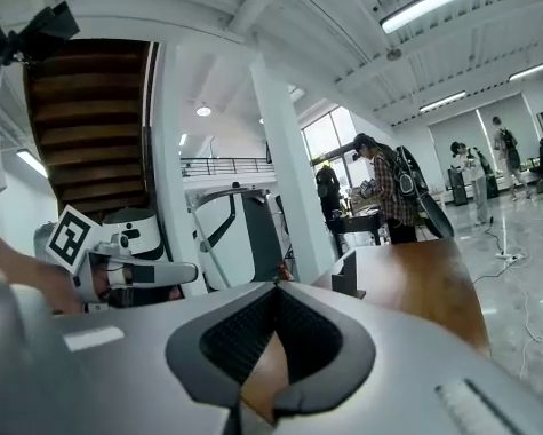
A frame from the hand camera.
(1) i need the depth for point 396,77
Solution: 2021 millimetres.
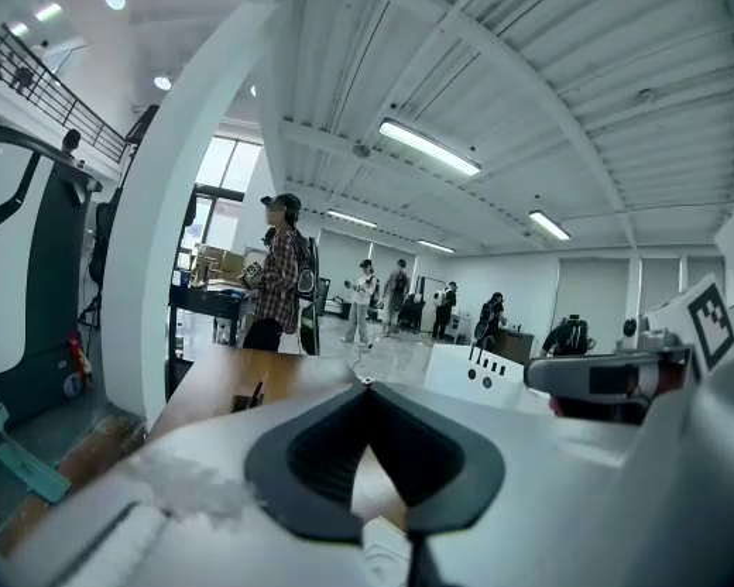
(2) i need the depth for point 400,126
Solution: 1538 millimetres.
